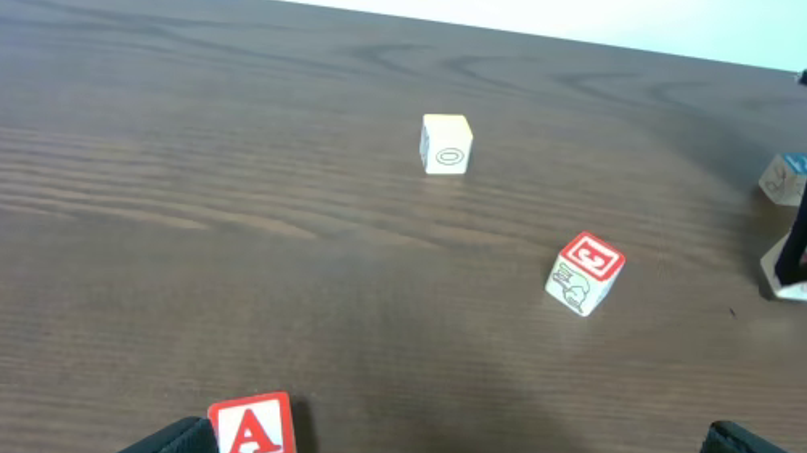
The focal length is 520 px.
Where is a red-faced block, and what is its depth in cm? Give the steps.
Location: (585, 273)
Opposite edges: (563, 303), (603, 243)
Size in pixels = sqrt((603 - 563)^2 + (303 - 243)^2) = 72 px
Actual size: about 4.1 cm
Depth = focal length * actual size / size in pixels = 520 * 4.1 / 72 = 29.6 cm
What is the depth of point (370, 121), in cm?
40.9
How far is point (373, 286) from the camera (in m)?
0.293
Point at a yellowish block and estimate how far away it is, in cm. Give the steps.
Location: (449, 142)
Opposite edges: (446, 114), (446, 174)
Size in pixels = 174 - 114 = 60 px
Actual size: about 4.1 cm
Depth = focal length * actual size / size in pixels = 520 * 4.1 / 60 = 35.5 cm
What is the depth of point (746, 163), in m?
0.452
